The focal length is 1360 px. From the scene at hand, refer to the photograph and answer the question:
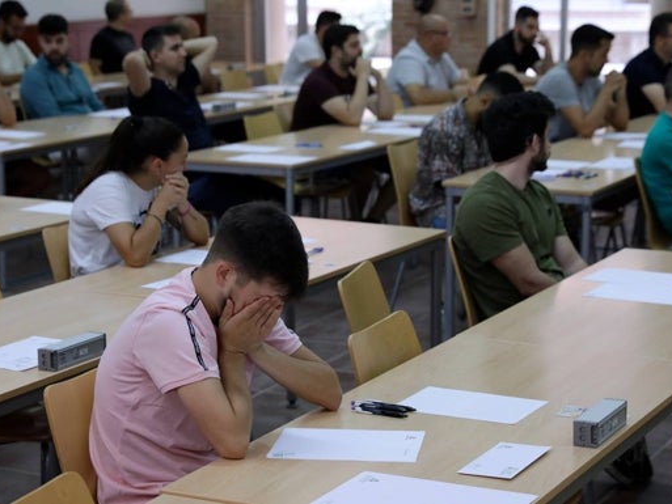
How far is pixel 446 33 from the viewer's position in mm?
9271

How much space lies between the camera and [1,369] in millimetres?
3339

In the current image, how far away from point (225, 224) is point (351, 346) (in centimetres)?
63

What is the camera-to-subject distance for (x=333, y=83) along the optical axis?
8.10m

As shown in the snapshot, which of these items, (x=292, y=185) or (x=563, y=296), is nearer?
(x=563, y=296)

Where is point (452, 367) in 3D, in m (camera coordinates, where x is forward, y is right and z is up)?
(3.34, 0.29, -0.28)

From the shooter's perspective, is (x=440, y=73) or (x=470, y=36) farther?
(x=470, y=36)

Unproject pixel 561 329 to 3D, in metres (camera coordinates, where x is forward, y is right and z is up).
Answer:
(3.70, 0.61, -0.21)

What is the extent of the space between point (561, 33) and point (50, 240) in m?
9.19

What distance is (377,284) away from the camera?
4.00 meters

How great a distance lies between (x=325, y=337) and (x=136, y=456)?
3.40 meters

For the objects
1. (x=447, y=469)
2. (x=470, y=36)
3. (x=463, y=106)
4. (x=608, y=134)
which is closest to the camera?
(x=447, y=469)

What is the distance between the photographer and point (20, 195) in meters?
7.92

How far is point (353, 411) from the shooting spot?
3.00 m

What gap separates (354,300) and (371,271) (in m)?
0.17

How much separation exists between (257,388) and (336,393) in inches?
96.7

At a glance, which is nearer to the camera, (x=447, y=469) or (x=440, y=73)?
(x=447, y=469)

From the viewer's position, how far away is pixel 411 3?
1327 centimetres

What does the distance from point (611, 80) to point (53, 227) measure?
3935 mm

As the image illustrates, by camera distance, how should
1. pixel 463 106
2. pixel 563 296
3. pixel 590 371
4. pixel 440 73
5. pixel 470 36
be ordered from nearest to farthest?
pixel 590 371, pixel 563 296, pixel 463 106, pixel 440 73, pixel 470 36

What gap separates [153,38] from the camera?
277 inches

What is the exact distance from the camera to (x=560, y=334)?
3.64 meters

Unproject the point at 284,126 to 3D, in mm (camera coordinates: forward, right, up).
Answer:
(8298, -312, 768)
